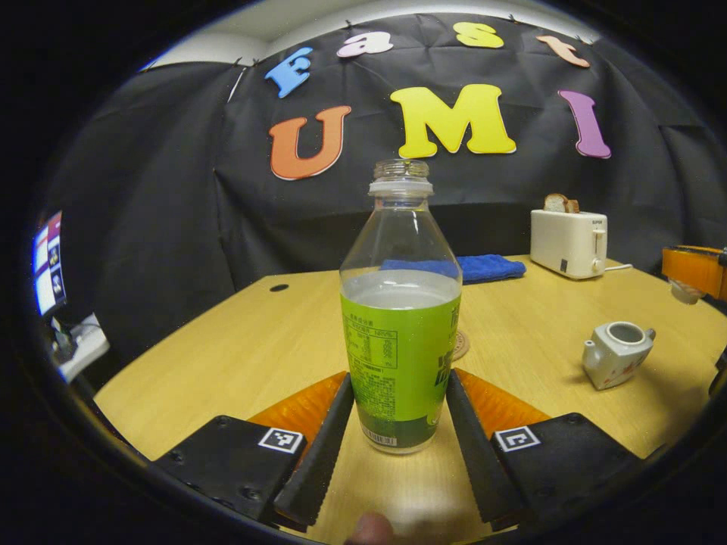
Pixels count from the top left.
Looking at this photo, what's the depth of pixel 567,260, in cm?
From the viewpoint of this photo, pixel 567,260 is 36.2 cm away.

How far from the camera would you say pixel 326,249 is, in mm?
Pixel 326,249 has a depth from the camera of 703 mm.

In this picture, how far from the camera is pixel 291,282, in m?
Pixel 291,282 has a depth from the camera of 0.618 m.

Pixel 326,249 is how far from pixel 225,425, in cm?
The vector from pixel 225,425 to pixel 326,249 has a length of 65.4 cm.

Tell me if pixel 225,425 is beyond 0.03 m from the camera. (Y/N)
Y

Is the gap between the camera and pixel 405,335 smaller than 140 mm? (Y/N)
Y

